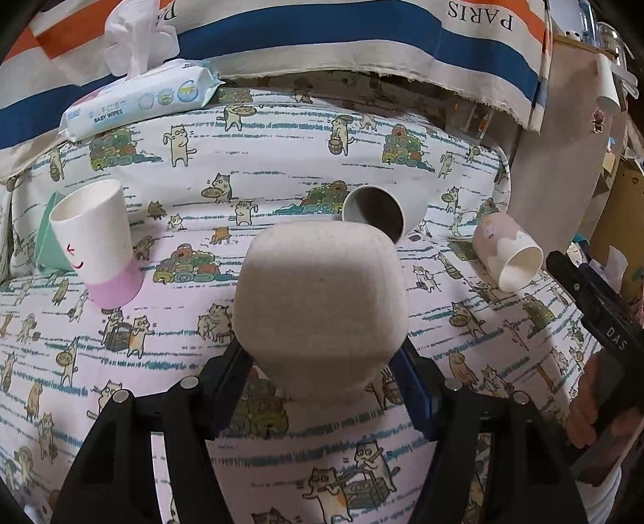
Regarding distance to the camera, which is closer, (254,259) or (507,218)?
(254,259)

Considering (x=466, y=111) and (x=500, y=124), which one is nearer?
(x=466, y=111)

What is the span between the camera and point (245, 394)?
151mm

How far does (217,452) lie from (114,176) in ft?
1.045

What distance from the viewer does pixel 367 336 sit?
0.269 ft

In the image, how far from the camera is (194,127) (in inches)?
9.05

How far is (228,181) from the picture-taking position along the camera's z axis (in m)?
0.277

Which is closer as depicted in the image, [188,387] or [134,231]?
[188,387]

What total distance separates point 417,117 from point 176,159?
410mm

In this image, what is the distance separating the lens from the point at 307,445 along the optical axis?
0.422ft

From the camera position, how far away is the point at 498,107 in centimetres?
25.5

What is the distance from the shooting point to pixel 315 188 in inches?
12.88

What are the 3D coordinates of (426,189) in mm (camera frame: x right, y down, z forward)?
(176, -122, 388)

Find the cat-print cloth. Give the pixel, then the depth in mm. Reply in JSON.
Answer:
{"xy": [279, 166], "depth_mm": 287}

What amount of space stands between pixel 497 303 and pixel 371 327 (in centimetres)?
27.4

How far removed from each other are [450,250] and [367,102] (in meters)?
0.283

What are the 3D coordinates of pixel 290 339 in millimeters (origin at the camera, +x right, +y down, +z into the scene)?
(-10, 26, 81)

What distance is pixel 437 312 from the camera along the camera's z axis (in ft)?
0.776
